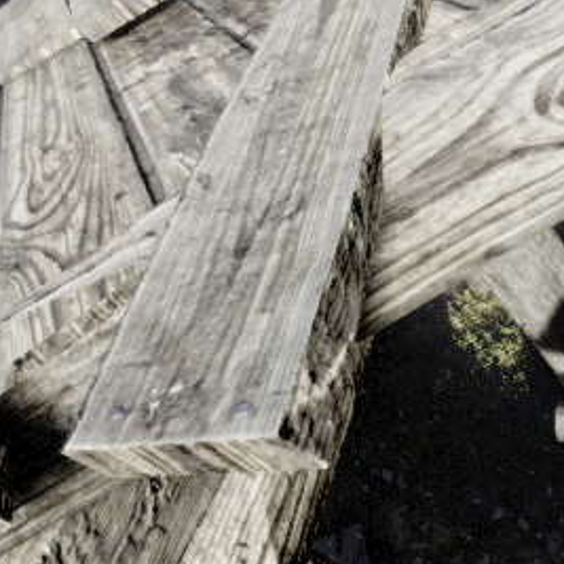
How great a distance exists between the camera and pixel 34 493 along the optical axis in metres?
1.41

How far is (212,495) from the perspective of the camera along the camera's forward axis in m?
1.92

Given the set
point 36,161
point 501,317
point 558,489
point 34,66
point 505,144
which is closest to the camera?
point 505,144

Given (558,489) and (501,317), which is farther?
(501,317)

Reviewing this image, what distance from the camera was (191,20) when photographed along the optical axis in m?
2.33

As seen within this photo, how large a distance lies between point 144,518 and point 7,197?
2.85ft

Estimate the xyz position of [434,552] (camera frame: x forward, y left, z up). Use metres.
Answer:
(6.93, -1.52, -2.51)

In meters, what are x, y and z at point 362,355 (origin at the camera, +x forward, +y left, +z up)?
(2.45, -0.30, -0.24)

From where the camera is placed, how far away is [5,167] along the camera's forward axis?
2084 millimetres

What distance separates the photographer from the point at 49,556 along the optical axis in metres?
1.59

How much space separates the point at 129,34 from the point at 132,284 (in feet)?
5.28

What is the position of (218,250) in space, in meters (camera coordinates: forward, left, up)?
(1.12, 0.09, 0.06)

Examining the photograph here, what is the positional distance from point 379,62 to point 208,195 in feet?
1.33

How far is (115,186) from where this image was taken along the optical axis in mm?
1609

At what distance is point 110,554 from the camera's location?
170cm

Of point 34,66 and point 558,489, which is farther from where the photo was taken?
point 558,489

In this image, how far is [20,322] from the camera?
54.3 inches

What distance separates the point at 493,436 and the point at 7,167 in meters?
5.26

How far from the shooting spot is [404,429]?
7.49 m

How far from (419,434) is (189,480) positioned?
5863 mm

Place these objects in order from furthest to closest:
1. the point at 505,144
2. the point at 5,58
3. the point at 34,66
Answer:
1. the point at 5,58
2. the point at 34,66
3. the point at 505,144

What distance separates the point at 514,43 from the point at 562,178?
9.9 inches

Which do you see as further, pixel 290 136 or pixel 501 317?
pixel 501 317
